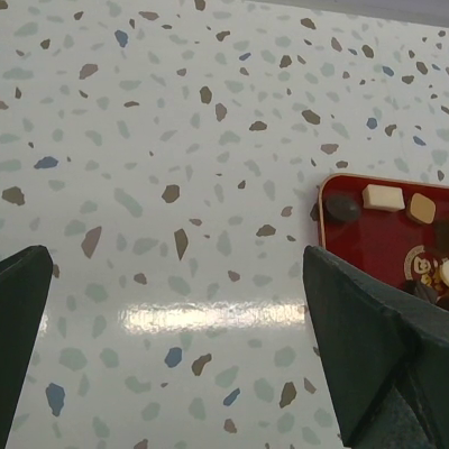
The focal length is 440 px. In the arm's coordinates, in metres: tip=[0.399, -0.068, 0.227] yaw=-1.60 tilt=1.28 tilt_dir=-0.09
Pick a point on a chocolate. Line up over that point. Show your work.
Chocolate: pixel (340, 207)
Spot straight below the gripper: (132, 328)
Error right in the picture: about 0.180 m
Error up in the picture: about 0.106 m
Picture right, in the arm's axes = (cos(yaw), sin(yaw)) = (cos(-1.60), sin(-1.60)) = (-0.029, -1.000)
Picture up, in the arm's axes = (-sin(yaw), cos(yaw)) = (1.000, -0.029)
Move = error right * picture right + error up * picture up = 0.180 * (-0.029, -1.000) + 0.106 * (1.000, -0.029) = (0.101, -0.183) m
Goal = tip + move = (0.399, -0.068) + (0.101, -0.183) = (0.500, -0.251) m
Length of the move = sqrt(0.101^2 + (-0.183)^2) = 0.209 m
Lined up already (within 0.02 m)? 0.209 >= 0.02, so no
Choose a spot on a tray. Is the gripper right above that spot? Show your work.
Tray: pixel (387, 246)
Spot straight below the gripper: (132, 328)
Error right in the picture: about 0.235 m
Error up in the picture: about 0.077 m
Picture right, in the arm's axes = (cos(yaw), sin(yaw)) = (cos(-1.60), sin(-1.60)) = (-0.029, -1.000)
Picture up, in the arm's axes = (-sin(yaw), cos(yaw)) = (1.000, -0.029)
Move = error right * picture right + error up * picture up = 0.235 * (-0.029, -1.000) + 0.077 * (1.000, -0.029) = (0.070, -0.237) m
Goal = tip + move = (0.399, -0.068) + (0.070, -0.237) = (0.469, -0.305) m
Length of the move = sqrt(0.070^2 + (-0.237)^2) = 0.247 m
Lined up (within 0.02 m)? 0.247 >= 0.02, so no
